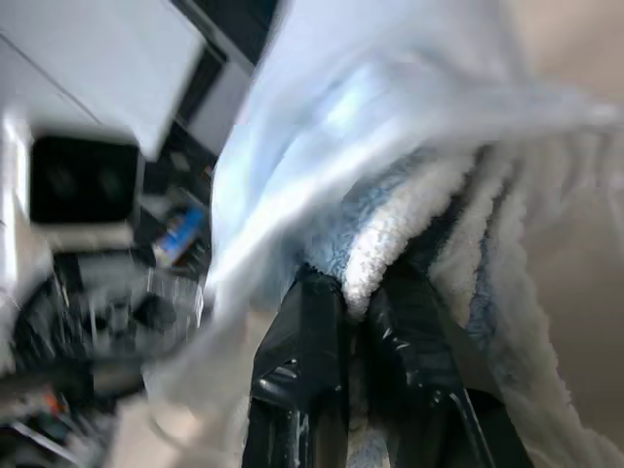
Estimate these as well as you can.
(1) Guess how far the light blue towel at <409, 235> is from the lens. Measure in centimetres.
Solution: 7.0 cm
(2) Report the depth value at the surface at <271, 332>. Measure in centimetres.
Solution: 6.7 cm
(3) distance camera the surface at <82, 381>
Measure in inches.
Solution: 5.3 in
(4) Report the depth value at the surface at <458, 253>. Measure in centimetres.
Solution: 7.4 cm
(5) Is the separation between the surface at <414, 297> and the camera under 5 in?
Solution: yes
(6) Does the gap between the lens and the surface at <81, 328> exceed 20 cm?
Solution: no
